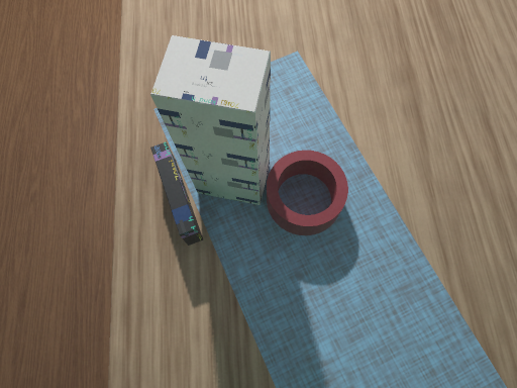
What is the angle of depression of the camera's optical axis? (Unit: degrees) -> 70 deg
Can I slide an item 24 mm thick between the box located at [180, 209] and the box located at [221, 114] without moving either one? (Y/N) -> N
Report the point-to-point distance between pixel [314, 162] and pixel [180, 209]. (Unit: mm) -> 185 mm
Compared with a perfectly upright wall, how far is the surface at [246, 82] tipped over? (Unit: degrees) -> 90 deg
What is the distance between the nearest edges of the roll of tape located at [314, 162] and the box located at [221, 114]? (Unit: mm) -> 5 mm
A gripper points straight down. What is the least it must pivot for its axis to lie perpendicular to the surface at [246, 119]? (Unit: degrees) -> 90 deg
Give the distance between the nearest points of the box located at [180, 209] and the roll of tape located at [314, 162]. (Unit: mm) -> 97 mm
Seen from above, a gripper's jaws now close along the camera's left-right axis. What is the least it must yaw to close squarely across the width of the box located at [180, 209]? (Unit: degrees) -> 18 deg
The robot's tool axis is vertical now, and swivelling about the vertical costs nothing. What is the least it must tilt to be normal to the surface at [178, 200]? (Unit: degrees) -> 0 deg
